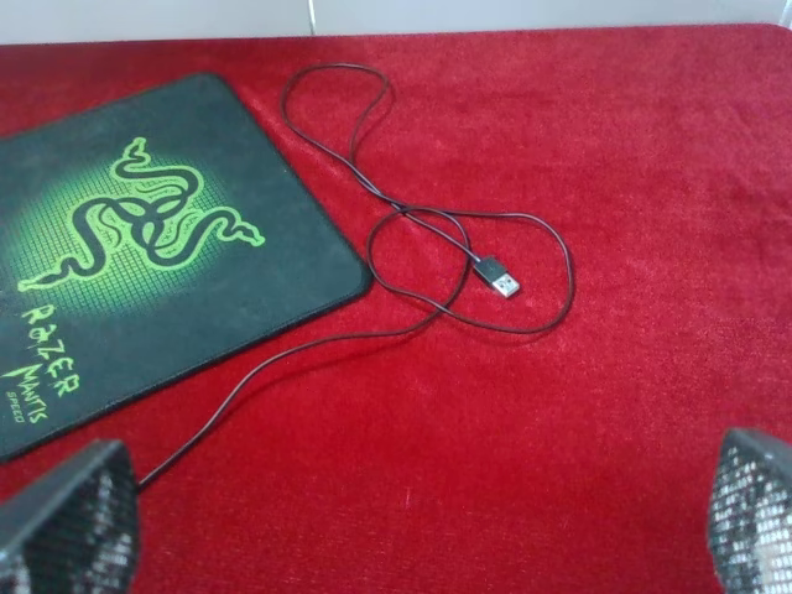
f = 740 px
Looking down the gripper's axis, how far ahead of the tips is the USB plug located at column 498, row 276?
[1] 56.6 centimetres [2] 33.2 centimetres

2

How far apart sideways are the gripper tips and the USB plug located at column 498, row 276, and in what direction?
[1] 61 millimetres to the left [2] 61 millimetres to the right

2

